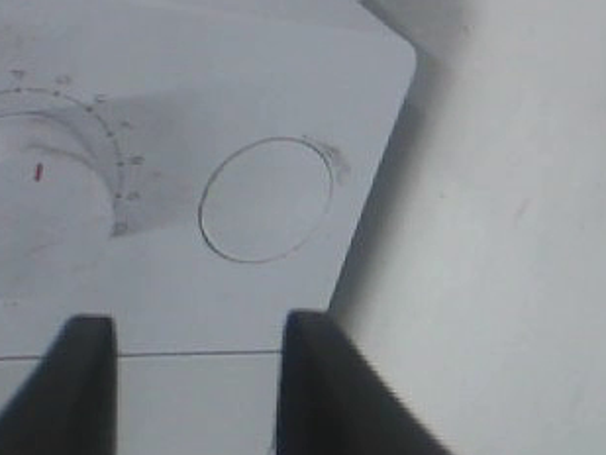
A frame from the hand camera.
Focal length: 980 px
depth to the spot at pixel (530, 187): 22.9 centimeters
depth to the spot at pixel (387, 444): 9.1 centimeters
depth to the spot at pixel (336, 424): 9.4 centimeters
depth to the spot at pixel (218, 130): 22.5 centimeters
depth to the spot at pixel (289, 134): 23.4 centimeters
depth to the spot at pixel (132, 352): 25.0 centimeters
